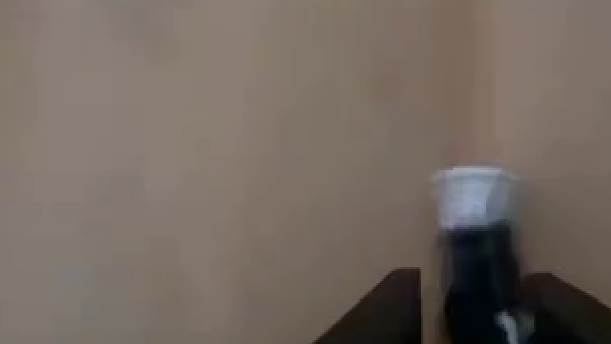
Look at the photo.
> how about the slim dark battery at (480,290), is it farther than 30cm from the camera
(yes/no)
no
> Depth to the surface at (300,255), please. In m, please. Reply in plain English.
Seen from the camera, the surface at (300,255) lies at a depth of 0.124m.
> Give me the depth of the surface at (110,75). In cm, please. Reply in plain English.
From where the picture was taken, the surface at (110,75) is about 14.5cm away.
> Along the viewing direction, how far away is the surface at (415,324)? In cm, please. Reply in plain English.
The camera sees the surface at (415,324) at a depth of 8.6cm.
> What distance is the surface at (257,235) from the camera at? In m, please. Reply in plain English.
The distance from the camera to the surface at (257,235) is 0.128m.
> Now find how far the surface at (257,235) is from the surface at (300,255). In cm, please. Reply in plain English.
The distance of the surface at (300,255) from the surface at (257,235) is about 0.9cm.
